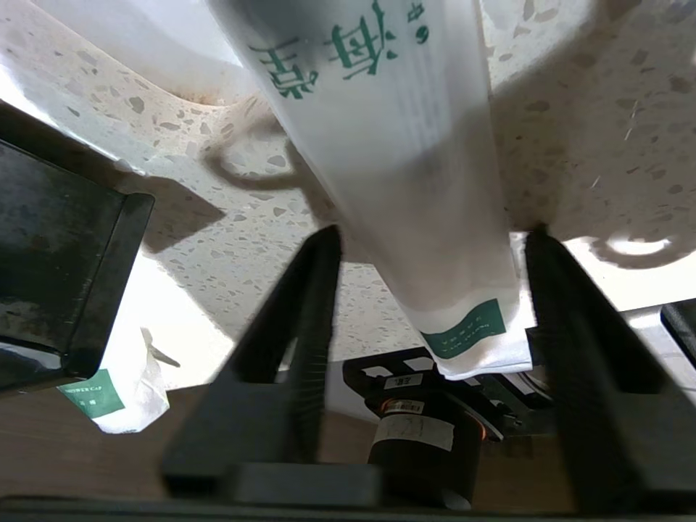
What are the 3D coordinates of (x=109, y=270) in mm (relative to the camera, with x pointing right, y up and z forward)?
(-53, -2, 112)

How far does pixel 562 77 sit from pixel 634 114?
1.7 centimetres

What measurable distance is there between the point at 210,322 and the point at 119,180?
0.344 ft

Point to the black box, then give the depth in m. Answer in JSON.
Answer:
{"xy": [25, 239], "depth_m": 0.104}

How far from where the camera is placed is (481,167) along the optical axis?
9.3 cm

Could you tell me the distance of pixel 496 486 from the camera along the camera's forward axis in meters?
1.663

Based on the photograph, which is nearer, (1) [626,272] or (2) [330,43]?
(2) [330,43]

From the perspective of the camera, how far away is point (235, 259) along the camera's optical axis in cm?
16.0

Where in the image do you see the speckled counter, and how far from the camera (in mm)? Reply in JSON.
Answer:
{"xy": [618, 159], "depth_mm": 93}

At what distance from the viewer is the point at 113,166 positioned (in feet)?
0.405

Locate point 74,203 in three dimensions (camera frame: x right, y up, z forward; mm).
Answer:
(-61, 13, 112)

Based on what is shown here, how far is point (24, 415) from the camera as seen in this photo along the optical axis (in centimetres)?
117.0

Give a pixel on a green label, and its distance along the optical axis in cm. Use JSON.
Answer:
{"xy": [110, 395], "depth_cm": 24.2}

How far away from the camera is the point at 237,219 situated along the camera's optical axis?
13.7cm

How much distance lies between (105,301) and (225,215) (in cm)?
4.0

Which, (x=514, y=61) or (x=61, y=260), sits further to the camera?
(x=61, y=260)

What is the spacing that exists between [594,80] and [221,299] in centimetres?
15.5

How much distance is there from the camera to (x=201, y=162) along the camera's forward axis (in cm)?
11.7

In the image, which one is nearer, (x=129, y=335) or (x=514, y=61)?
(x=514, y=61)

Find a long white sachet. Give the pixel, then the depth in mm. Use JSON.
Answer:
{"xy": [401, 145], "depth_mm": 79}

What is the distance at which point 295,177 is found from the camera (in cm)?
11.7
